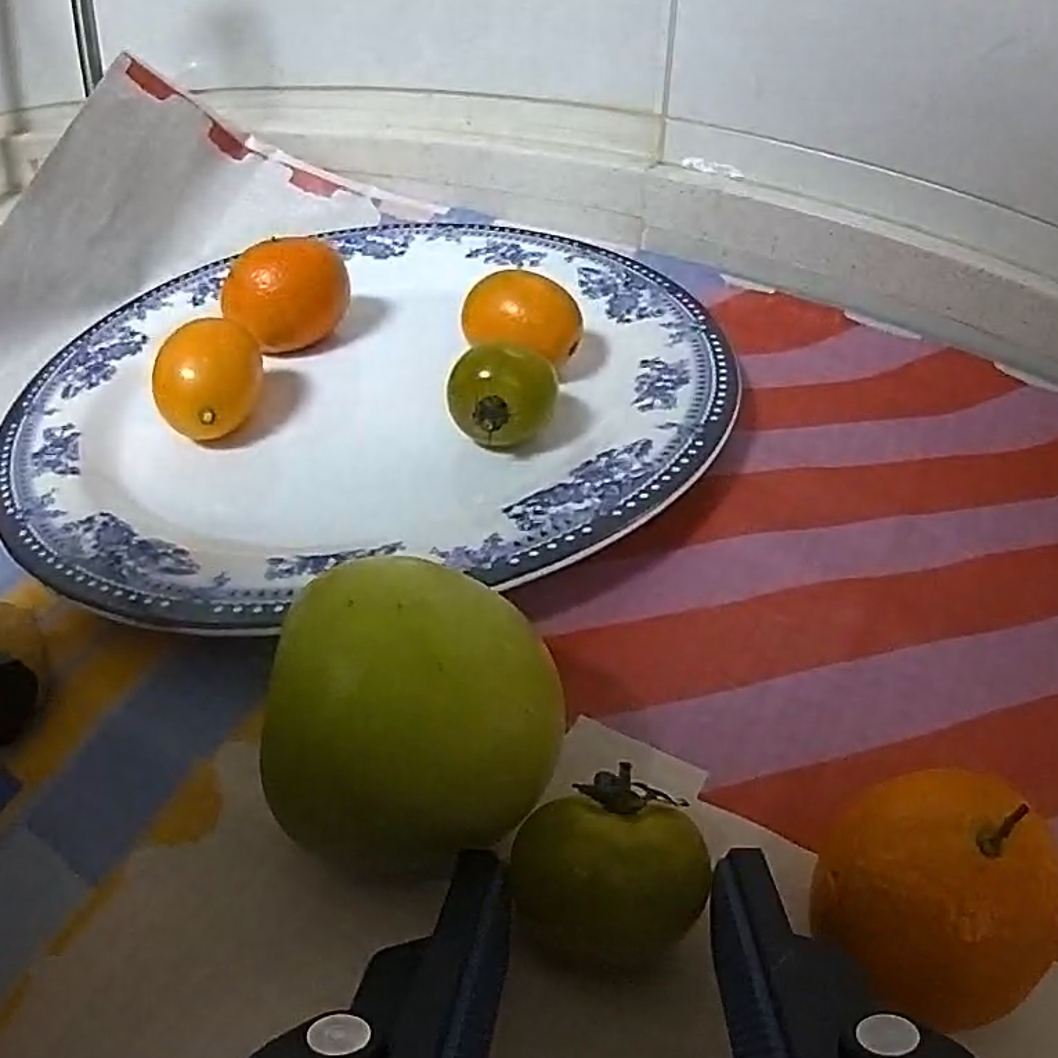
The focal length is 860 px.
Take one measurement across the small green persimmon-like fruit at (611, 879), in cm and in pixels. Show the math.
True size ≈ 2.8 cm
Opposite edges: (563, 795), (657, 960)
Apparent size = √((657 − 563)² + (960 − 795)²) = 190 px
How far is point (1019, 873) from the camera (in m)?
0.105
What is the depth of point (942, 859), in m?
0.107
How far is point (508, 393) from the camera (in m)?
0.200
